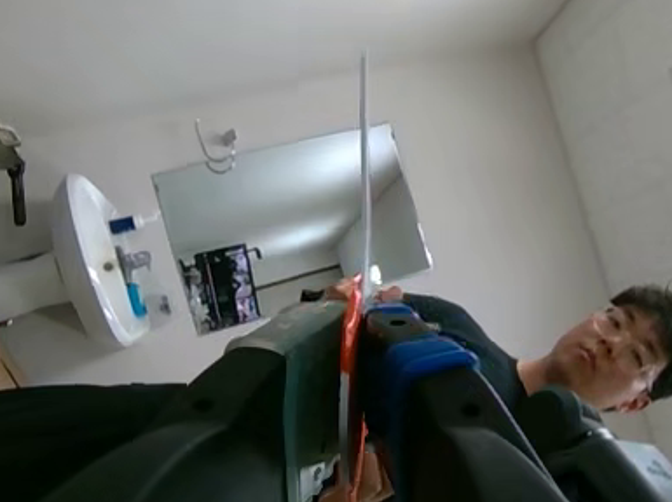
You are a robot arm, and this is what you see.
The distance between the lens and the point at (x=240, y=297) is 2.67 m.
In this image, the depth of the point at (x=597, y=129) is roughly 2.32 m.
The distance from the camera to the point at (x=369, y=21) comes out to 2.19 m.
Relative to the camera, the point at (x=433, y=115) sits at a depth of 2.56 m.
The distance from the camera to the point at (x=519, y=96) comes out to 2.59 m.
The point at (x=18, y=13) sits 1.78 m from the camera.
